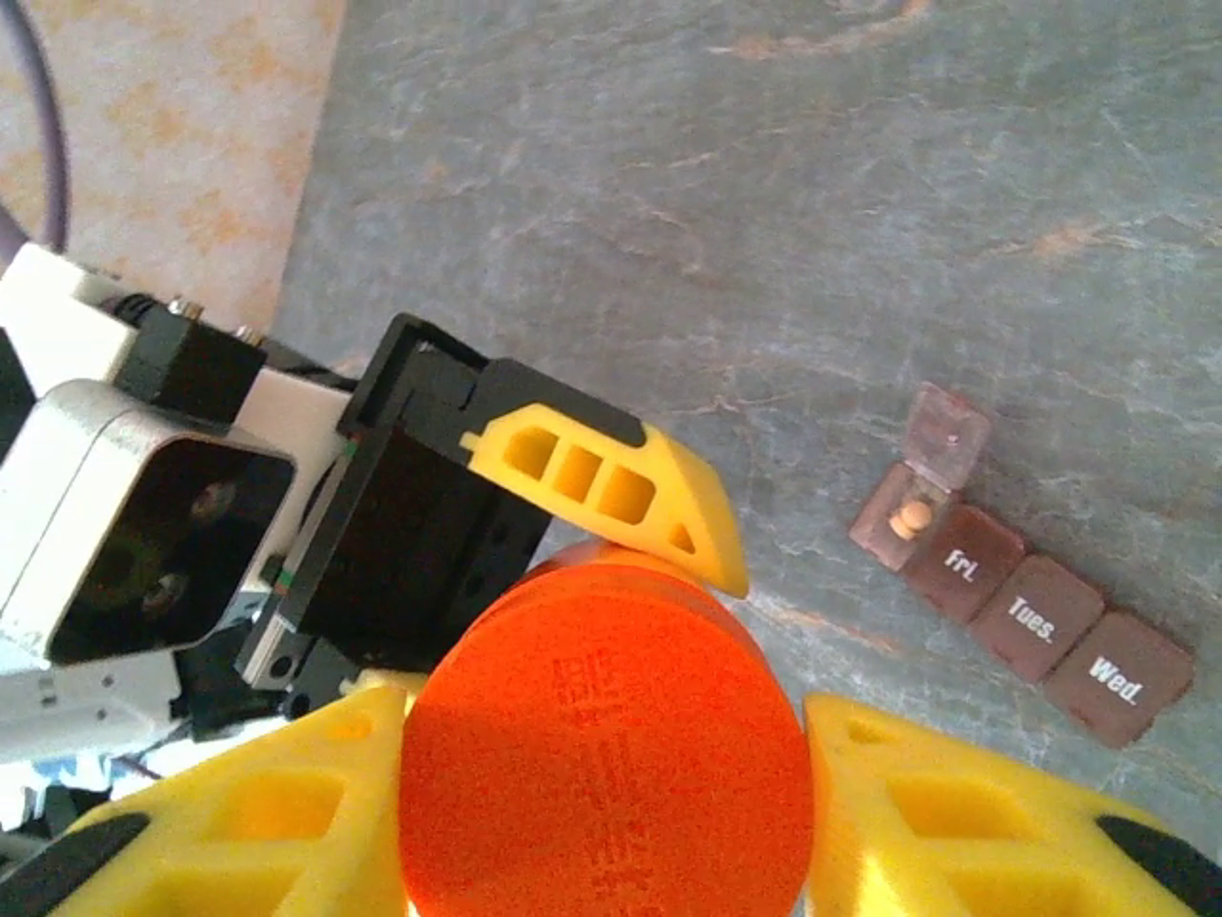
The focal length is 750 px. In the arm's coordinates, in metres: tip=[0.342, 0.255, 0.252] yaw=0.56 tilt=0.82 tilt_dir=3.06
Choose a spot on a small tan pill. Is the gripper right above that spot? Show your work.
Small tan pill: at (917, 516)
Going straight down, the gripper lands at: (621, 733)
Gap right in the image ≈ -0.039 m (as if seen from straight overhead; perspective puts the point's pixel right of the landing spot)
Gap up in the image ≈ 0.011 m
Image right, in the arm's axes = (cos(yaw), sin(yaw)) = (cos(0.56), sin(0.56)) = (0.847, 0.531)
Image up, in the arm's axes = (-sin(yaw), cos(yaw)) = (-0.531, 0.847)
Move = gap right × image right + gap up × image up = -0.039 × (0.847, 0.531) + 0.011 × (-0.531, 0.847) = (-0.039, -0.011) m
Goal = tip + move = (0.342, 0.255) + (-0.039, -0.011) = (0.303, 0.244) m
Distance to move = √((-0.039)² + (-0.011)²) = 0.041 m
Lined up (within 0.02 m)? 0.041 ≥ 0.02, so no
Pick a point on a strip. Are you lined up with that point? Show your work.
Strip: at (1032, 612)
Going straight down, the gripper lands at: (621, 733)
Gap right in the image ≈ 0.002 m
Gap up in the image ≈ -0.019 m (as if seen from straight overhead; perspective puts the point's pixel above the landing spot)
Image right, in the arm's axes = (cos(yaw), sin(yaw)) = (cos(0.56), sin(0.56)) = (0.847, 0.531)
Image up, in the arm's axes = (-sin(yaw), cos(yaw)) = (-0.531, 0.847)
Move = gap right × image right + gap up × image up = 0.002 × (0.847, 0.531) + (-0.019) × (-0.531, 0.847) = (0.012, -0.015) m
Goal = tip + move = (0.342, 0.255) + (0.012, -0.015) = (0.354, 0.240) m
Distance to move = √(0.012² + (-0.015)²) = 0.019 m
Lined up (within 0.02 m)? 0.019 < 0.02, so yes
